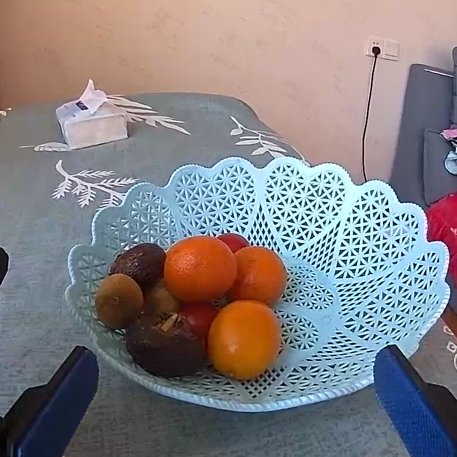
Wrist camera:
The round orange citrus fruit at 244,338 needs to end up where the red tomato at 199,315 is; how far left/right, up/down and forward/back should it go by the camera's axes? Left 2.3 cm; up 0.7 cm; forward 2.3 cm.
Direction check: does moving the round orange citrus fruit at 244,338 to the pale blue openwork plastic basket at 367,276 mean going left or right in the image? Right.
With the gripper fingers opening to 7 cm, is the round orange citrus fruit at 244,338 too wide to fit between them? Nope.
